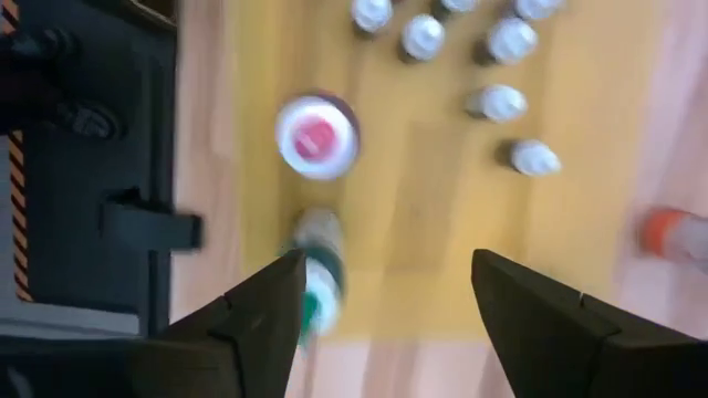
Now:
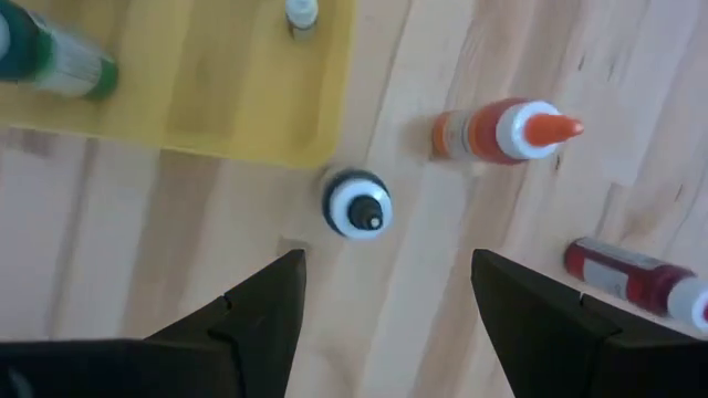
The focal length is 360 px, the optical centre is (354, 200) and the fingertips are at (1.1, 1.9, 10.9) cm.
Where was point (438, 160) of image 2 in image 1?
[647, 259]
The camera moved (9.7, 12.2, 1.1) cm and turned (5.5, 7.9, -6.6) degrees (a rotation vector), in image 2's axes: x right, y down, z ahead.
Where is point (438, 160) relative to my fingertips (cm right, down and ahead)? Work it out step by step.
Same point in image 1: (647, 259)
Lens distortion: small
Corrected for the turn = (647, 259) rotated by (-5.5, -7.9, 6.6) degrees = (568, 316)
Shift in y = 316 - 160 = 156 px
Pixels from centre = 316 - 200 = 116 px
Depth = (focal length × move down - pixels from centre × move ahead) / shift = (360 × 12.2 - 116 × 1.1) / 156 = (4392 - 127.6) / 156 = 4264.4 / 156 = 27.3 cm
Right of the camera = (x - centre x) × depth / focal length = (438 - 354) × 27.3 / 360 = 6.4 cm
Down from the camera = (y - centre y) × depth / focal length = (160 - 200) × 27.3 / 360 = -3.0 cm
Offset = (right, down, depth) - fingertips = (6.4, -3.0, 27.3) - (1.1, 1.9, 10.9) = (5.3, -4.9, 16.4) cm
Would closing now pinch that exact spot? no
